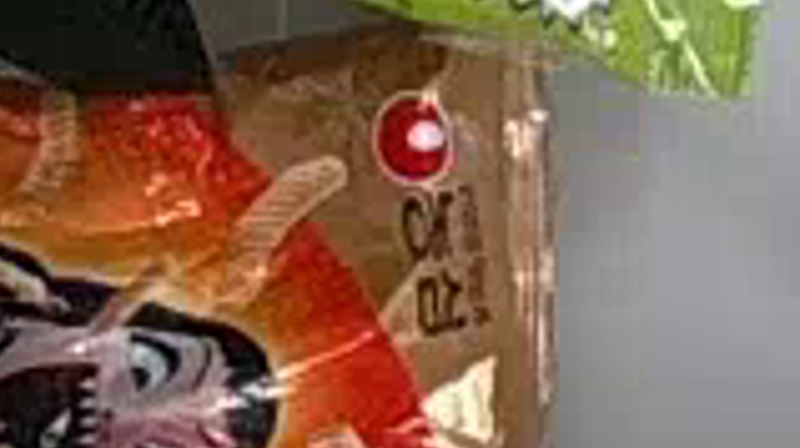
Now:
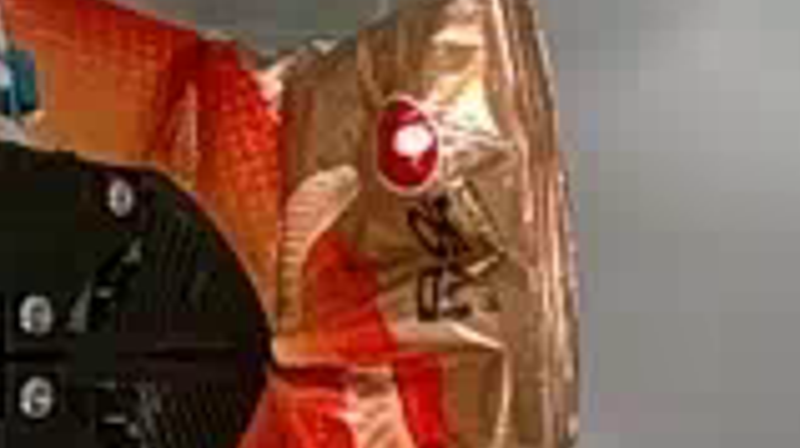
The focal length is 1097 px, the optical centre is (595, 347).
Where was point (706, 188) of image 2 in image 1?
[650, 374]
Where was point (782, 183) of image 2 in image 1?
[736, 373]
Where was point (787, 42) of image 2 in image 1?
[741, 224]
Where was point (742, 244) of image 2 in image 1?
[691, 435]
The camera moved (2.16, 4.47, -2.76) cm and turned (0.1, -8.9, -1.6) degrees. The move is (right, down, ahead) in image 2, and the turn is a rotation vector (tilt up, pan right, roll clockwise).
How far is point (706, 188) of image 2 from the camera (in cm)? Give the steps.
Match in image 1: (650, 374)
Lens distortion: small
Corrected for the turn = (650, 374) rotated by (-0.1, 8.9, 1.6) degrees = (823, 380)
Shift in y = 380 - 188 = 192 px
Pixels from centre = 380 - 347 = 33 px
Depth = (focal length * move down - pixels from centre * move ahead) / shift = (1097 * 4.47 - 33 * (-2.76)) / 192 = (4903.59 - (-91.08)) / 192 = 4994.67 / 192 = 26.0 cm
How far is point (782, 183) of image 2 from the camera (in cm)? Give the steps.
Match in image 1: (736, 373)
Lens distortion: small
Corrected for the turn = (736, 373) rotated by (-0.1, 8.9, 1.6) degrees = (913, 382)
Shift in y = 382 - 183 = 199 px
Pixels from centre = 382 - 347 = 35 px
Depth = (focal length * move down - pixels from centre * move ahead) / shift = (1097 * 4.47 - 35 * (-2.76)) / 199 = (4903.59 - (-96.6)) / 199 = 5000.19 / 199 = 25.1 cm
